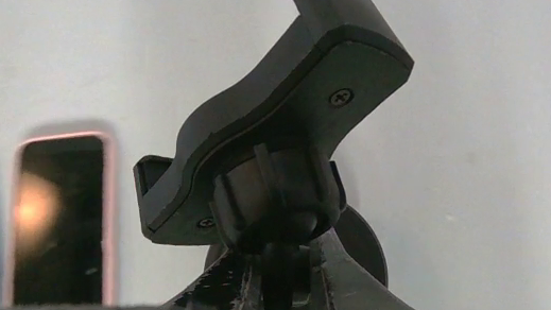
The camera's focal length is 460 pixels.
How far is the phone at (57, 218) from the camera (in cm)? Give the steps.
Physical size ≈ 7.4 cm
Edge pixels: (12, 219), (111, 218)
Apparent size = sqrt((111 - 12)^2 + (219 - 218)^2) = 99 px
Distance from the camera = focal length * physical size / apparent size = 460 * 7.4 / 99 = 34.4 cm
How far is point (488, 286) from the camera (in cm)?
32.6
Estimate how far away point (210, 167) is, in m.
0.109
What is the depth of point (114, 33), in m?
0.380
